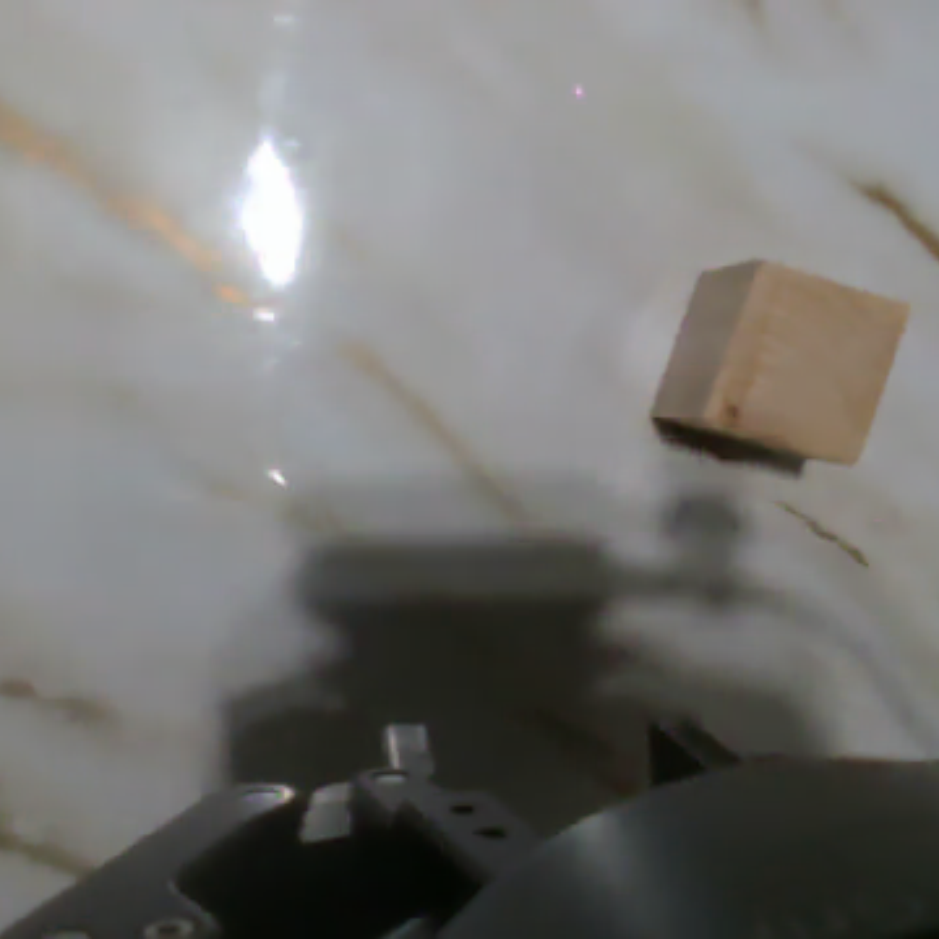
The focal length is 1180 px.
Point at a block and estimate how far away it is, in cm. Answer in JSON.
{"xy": [786, 342], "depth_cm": 33.9}
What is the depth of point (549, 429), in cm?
39.0
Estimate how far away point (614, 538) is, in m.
0.393
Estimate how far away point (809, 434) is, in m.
0.342
